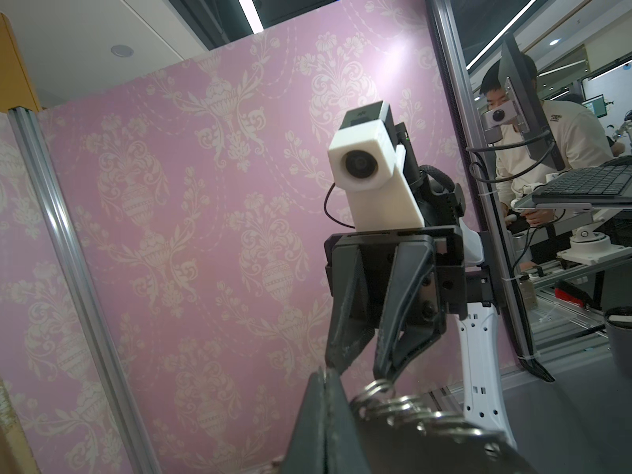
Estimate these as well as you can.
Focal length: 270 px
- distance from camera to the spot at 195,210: 675mm
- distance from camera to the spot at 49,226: 656mm
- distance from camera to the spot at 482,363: 401mm
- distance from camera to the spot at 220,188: 666mm
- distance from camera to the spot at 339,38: 613mm
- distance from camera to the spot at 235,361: 710mm
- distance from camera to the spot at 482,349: 410mm
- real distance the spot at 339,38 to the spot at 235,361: 790mm
